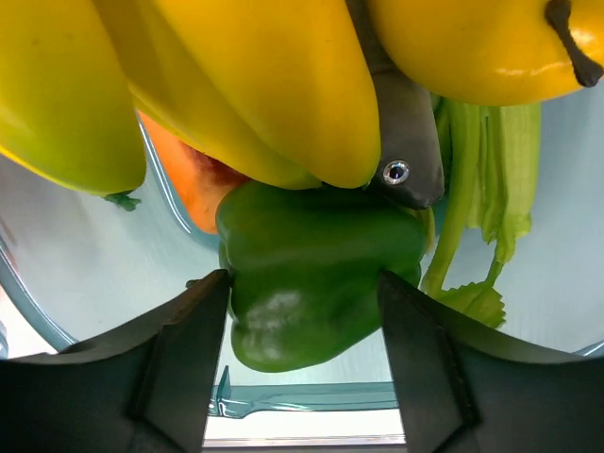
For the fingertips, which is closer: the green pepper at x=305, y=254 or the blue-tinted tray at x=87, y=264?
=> the green pepper
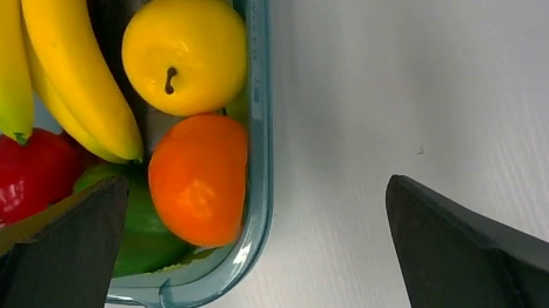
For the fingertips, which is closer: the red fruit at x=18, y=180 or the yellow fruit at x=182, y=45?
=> the yellow fruit
